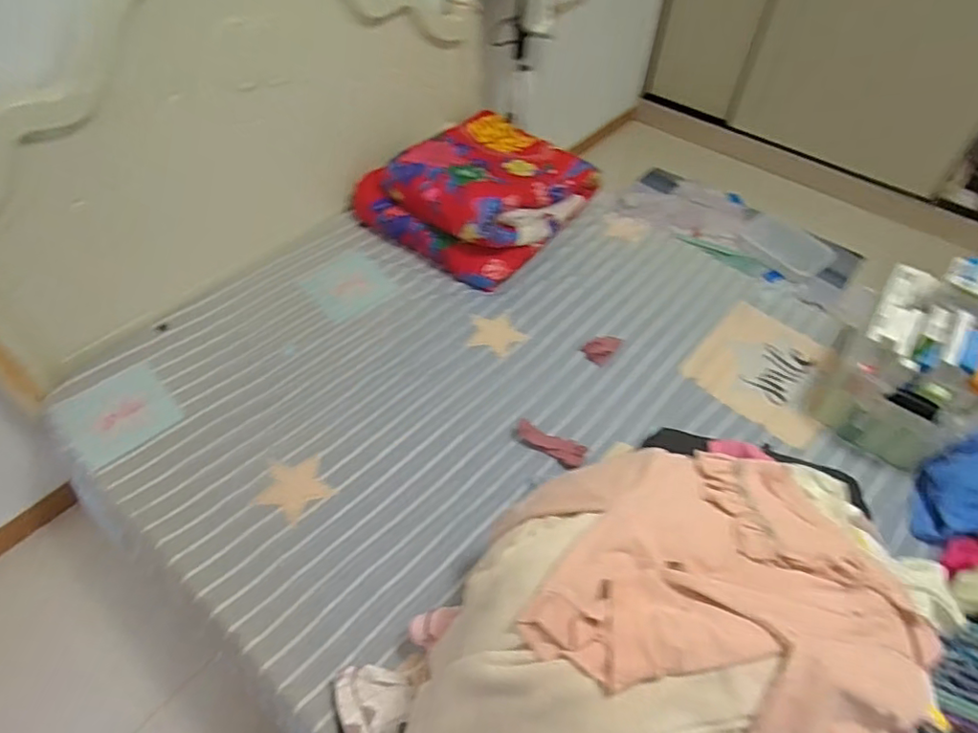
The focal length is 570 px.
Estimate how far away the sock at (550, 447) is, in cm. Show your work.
Opposite edges: (515, 426), (584, 461)
True size ≈ 16.7 cm
Size in the image = sqrt((584 - 515)^2 + (461 - 426)^2) = 77 px
Depth = focal length * true size / size in the image = 570 * 16.7 / 77 = 123.6 cm
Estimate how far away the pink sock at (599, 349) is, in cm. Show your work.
Opposite edges: (590, 361), (615, 336)
True size ≈ 8.8 cm
Size in the image = sqrt((615 - 590)^2 + (361 - 336)^2) = 35 px
Depth = focal length * true size / size in the image = 570 * 8.8 / 35 = 143.3 cm
